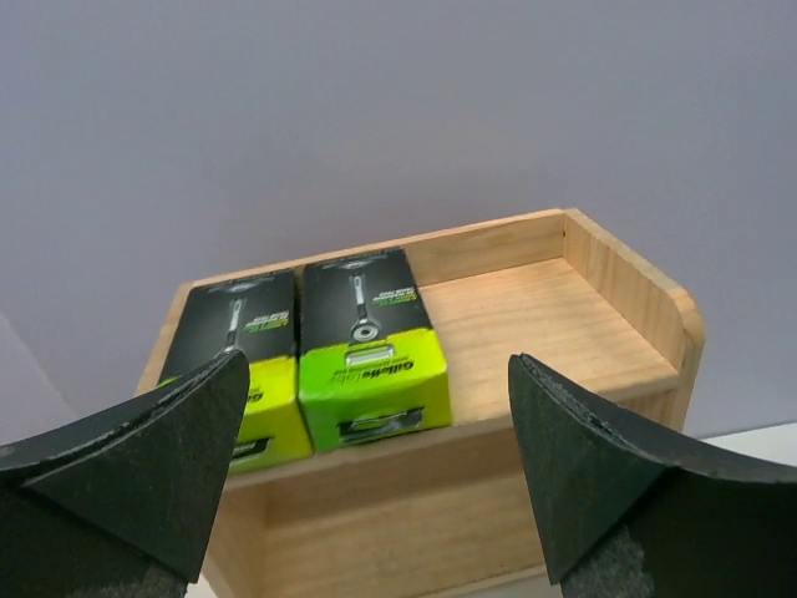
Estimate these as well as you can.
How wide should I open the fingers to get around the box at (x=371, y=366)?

Side to side, the width of the box at (x=371, y=366) is about 9.6 cm.

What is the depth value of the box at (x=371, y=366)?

The estimated depth of the box at (x=371, y=366) from the camera is 32.7 cm.

